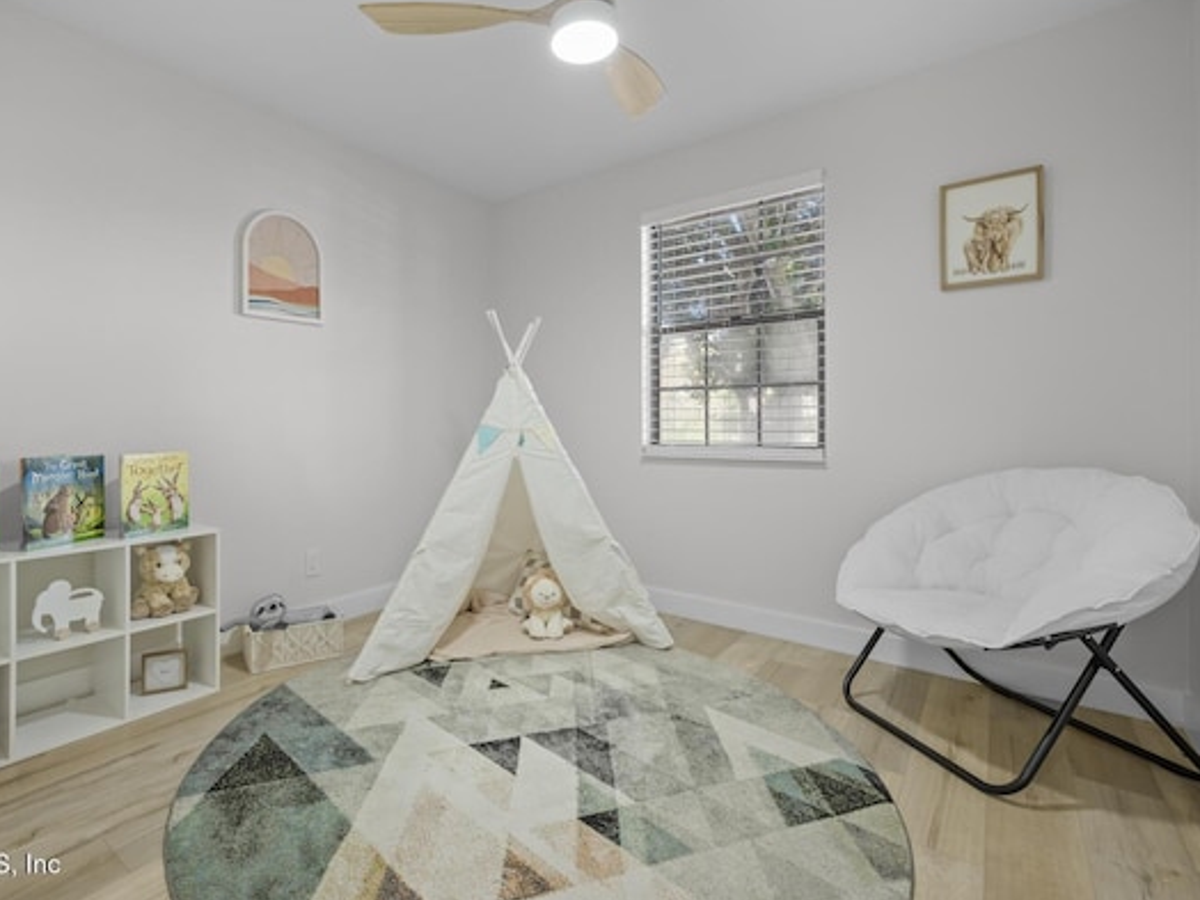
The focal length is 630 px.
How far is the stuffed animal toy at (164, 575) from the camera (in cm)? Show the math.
Endpoints: (165, 541), (165, 616)
True size ≈ 27.2 cm
Apparent size = 616 - 541 = 75 px
Depth = focal length · true size / apparent size = 630 · 27.2 / 75 = 228.5 cm
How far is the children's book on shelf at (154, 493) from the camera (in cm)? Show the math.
Endpoints: (153, 452), (153, 533)
True size ≈ 29.0 cm
Apparent size = 533 - 452 = 81 px
Depth = focal length · true size / apparent size = 630 · 29.0 / 81 = 225.6 cm
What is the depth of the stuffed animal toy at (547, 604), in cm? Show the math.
Endpoints: (545, 568), (545, 640)
True size ≈ 31.7 cm
Apparent size = 640 - 568 = 72 px
Depth = focal length · true size / apparent size = 630 · 31.7 / 72 = 277.4 cm
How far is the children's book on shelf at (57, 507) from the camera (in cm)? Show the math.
Endpoints: (61, 455), (61, 544)
True size ≈ 29.1 cm
Apparent size = 544 - 455 = 89 px
Depth = focal length · true size / apparent size = 630 · 29.1 / 89 = 206.0 cm
